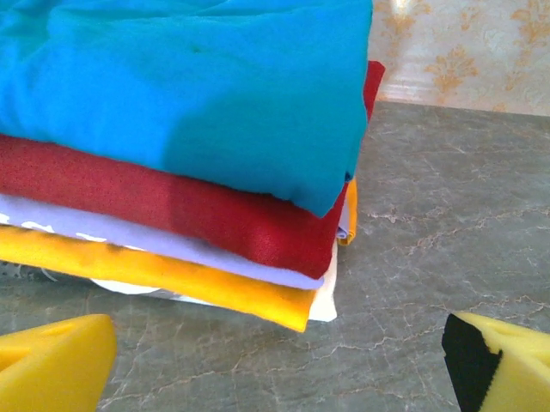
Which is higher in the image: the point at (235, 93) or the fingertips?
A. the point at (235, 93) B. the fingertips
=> A
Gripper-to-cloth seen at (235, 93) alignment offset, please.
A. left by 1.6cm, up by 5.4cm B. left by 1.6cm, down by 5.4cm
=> A
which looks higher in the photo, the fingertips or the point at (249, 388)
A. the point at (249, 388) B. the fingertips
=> B
